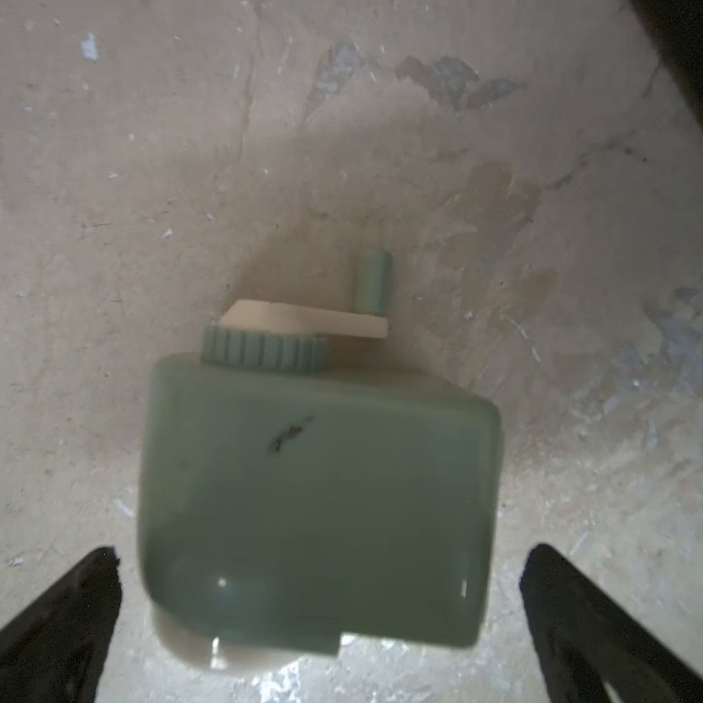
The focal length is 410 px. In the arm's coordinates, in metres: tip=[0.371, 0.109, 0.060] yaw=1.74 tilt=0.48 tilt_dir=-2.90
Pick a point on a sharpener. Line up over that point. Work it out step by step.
Sharpener: pixel (318, 477)
Going straight down, the gripper lands at: (320, 570)
Error right in the image ≈ 0.000 m
Error up in the image ≈ 0.023 m
Image right, in the arm's axes = (cos(yaw), sin(yaw)) = (cos(1.74), sin(1.74)) = (-0.168, 0.986)
Image up, in the arm's axes = (-sin(yaw), cos(yaw)) = (-0.986, -0.168)
Move = error right * image right + error up * image up = 0.000 * (-0.168, 0.986) + 0.023 * (-0.986, -0.168) = (-0.023, -0.004) m
Goal = tip + move = (0.371, 0.109) + (-0.023, -0.004) = (0.348, 0.105) m
Distance to move = sqrt((-0.023)^2 + (-0.004)^2) = 0.023 m
Already lined up (within 0.02 m)? 0.023 >= 0.02, so no
